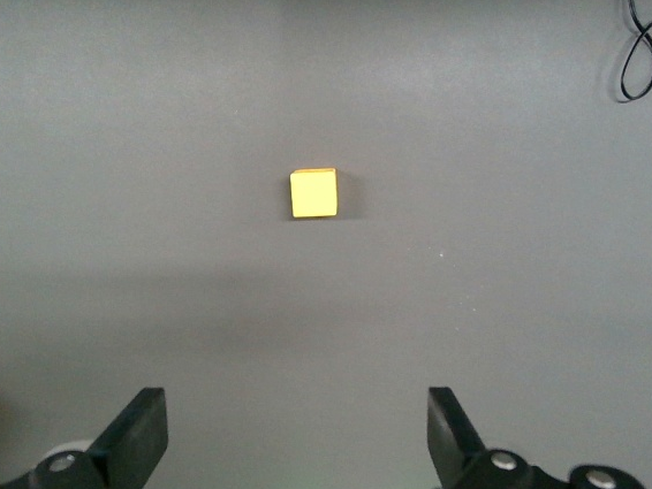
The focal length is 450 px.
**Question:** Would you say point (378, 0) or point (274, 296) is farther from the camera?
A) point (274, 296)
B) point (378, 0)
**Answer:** A) point (274, 296)

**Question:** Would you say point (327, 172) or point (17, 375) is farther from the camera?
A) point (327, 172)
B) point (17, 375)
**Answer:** B) point (17, 375)

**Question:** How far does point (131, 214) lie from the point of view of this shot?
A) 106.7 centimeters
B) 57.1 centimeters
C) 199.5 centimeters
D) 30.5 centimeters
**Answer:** B) 57.1 centimeters

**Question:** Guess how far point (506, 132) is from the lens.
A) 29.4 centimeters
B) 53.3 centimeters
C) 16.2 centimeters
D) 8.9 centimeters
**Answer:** B) 53.3 centimeters

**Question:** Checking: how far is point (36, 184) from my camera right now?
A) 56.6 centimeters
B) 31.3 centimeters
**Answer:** A) 56.6 centimeters

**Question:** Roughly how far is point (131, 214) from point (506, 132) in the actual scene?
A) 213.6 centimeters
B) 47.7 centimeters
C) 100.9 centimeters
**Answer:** B) 47.7 centimeters

